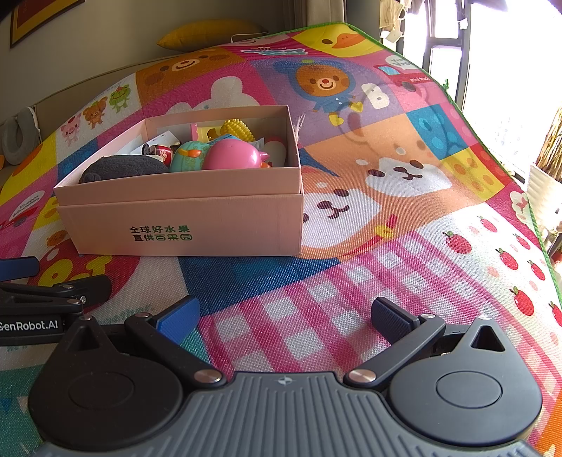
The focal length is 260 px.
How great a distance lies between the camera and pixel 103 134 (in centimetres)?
34.4

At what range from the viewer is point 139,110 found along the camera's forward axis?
0.352 meters

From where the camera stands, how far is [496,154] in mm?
1611

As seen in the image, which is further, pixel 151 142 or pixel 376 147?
pixel 376 147

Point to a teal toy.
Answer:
(187, 160)

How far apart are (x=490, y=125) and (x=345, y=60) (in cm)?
226.5

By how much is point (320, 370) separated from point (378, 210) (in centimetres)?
17.2

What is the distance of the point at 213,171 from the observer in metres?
0.148

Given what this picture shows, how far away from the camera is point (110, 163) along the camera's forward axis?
0.167 metres

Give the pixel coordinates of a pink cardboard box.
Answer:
[197, 214]

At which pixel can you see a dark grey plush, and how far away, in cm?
[123,167], 16.9 cm

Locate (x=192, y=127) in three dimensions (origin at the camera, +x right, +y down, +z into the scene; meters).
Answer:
(-0.108, -0.127, 0.274)

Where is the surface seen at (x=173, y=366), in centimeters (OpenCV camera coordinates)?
(-2.9, 3.4, 5.8)

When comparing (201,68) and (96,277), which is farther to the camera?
(201,68)

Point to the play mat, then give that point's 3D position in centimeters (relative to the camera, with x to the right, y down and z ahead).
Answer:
[403,246], at (9.9, 0.8, 20.2)

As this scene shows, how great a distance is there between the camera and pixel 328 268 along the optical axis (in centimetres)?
18.3

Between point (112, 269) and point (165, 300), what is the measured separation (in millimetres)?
65

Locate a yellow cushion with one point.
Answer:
(210,33)

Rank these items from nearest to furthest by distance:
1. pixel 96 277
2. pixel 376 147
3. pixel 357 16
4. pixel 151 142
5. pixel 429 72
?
pixel 96 277, pixel 151 142, pixel 376 147, pixel 357 16, pixel 429 72

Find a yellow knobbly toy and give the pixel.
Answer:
(239, 129)

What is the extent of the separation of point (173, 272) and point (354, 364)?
0.451ft

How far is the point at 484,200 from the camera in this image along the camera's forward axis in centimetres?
30.1

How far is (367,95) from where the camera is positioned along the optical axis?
366mm
